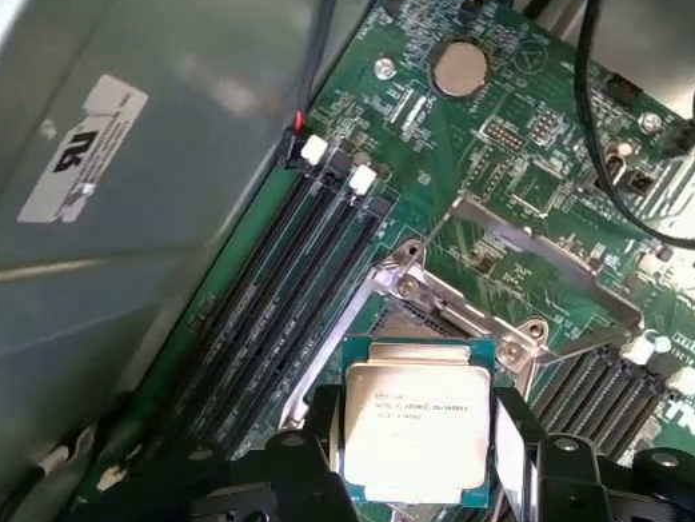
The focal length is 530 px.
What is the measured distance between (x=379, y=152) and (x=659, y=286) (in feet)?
0.392

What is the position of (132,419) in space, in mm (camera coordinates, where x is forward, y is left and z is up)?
(222, 89, -66)

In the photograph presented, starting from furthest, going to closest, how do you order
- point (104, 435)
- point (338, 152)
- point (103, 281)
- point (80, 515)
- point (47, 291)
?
1. point (104, 435)
2. point (338, 152)
3. point (103, 281)
4. point (47, 291)
5. point (80, 515)

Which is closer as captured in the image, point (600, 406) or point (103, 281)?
point (103, 281)

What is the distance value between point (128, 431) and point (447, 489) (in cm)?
14.3

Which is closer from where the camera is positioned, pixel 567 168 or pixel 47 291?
pixel 47 291

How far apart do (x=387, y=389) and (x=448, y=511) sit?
9.8cm

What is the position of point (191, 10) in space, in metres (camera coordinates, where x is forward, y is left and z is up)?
(0.104, 0.031, 0.049)

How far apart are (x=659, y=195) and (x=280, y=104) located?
14.5 cm

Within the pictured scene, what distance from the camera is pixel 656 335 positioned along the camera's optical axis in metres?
0.196

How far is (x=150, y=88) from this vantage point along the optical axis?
10.7 cm

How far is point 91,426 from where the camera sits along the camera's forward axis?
0.205 m

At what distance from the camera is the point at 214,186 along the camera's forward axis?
171 mm

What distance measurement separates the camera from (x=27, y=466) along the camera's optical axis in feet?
0.588

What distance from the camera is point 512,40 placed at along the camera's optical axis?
19.4cm

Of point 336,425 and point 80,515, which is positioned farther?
point 336,425

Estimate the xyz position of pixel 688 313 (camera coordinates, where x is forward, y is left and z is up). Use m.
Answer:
(0.194, -0.132, -0.020)

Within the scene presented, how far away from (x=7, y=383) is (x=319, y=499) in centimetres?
8.8

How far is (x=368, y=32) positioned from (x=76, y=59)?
0.138 m

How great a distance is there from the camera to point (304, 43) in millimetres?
167

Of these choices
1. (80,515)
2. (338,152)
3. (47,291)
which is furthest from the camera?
(338,152)

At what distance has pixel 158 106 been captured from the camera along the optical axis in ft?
0.372

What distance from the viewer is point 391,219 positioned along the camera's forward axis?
20.4 centimetres
